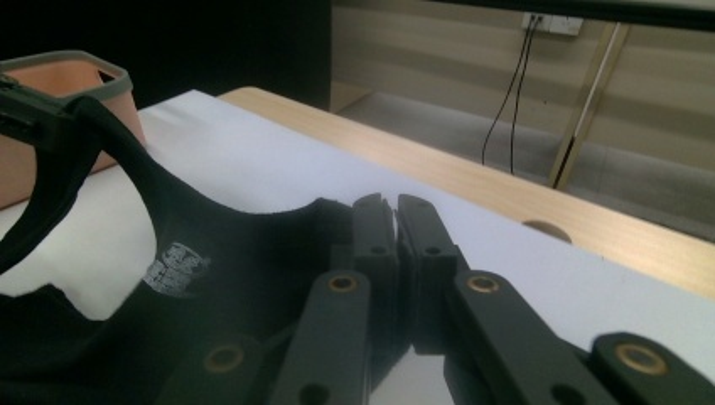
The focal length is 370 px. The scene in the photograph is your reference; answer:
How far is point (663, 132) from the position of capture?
115.2 centimetres

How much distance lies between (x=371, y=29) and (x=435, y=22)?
284mm

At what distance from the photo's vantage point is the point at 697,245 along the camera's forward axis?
334 millimetres

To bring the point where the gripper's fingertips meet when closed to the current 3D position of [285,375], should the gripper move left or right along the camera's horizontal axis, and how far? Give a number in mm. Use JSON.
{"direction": "left", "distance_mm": 18}

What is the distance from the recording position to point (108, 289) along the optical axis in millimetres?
280

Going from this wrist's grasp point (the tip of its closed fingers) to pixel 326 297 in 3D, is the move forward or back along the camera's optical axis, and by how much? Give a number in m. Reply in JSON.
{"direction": "back", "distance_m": 0.047}

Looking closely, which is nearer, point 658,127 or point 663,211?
point 658,127

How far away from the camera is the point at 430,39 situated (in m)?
1.396

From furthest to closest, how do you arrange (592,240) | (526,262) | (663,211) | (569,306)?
1. (663,211)
2. (592,240)
3. (526,262)
4. (569,306)

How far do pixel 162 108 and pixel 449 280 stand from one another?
57.4 cm

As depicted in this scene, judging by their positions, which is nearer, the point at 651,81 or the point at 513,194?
the point at 513,194

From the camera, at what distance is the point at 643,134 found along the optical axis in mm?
1186

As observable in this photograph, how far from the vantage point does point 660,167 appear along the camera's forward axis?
1578 millimetres

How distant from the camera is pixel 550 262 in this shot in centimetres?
29.4

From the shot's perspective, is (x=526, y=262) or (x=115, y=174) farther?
(x=115, y=174)

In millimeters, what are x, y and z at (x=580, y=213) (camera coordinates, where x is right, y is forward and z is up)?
(229, 373, -12)

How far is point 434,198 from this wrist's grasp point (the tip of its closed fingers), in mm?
258

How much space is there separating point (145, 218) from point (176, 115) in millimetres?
231

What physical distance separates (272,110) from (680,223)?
1508 mm

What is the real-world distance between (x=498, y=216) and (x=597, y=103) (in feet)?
3.790

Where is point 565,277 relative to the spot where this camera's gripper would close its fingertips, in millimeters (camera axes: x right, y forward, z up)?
(153, 169, -52)

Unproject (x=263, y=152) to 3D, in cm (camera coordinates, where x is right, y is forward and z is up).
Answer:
(-11.0, 43.6, 5.8)

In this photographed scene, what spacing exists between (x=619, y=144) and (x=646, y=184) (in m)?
0.407

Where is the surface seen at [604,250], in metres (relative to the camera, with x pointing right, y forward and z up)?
(0.226, 0.332, -0.045)

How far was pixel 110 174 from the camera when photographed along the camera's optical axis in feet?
1.329

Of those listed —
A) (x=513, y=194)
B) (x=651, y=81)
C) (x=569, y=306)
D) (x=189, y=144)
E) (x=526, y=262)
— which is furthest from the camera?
(x=651, y=81)

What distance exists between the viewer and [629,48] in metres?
1.093
